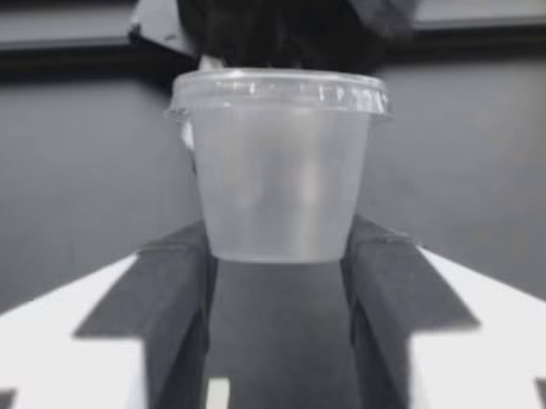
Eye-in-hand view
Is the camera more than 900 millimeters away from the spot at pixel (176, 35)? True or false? False
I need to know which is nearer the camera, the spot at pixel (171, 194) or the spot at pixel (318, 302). The spot at pixel (318, 302)
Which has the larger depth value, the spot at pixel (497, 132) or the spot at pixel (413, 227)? The spot at pixel (497, 132)
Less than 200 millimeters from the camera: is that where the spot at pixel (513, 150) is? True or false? False
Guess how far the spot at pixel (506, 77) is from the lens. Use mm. About 529 millimeters
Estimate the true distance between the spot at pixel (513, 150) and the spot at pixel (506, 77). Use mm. About 97 millimeters
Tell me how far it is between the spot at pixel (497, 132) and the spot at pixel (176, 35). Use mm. About 252 millimeters
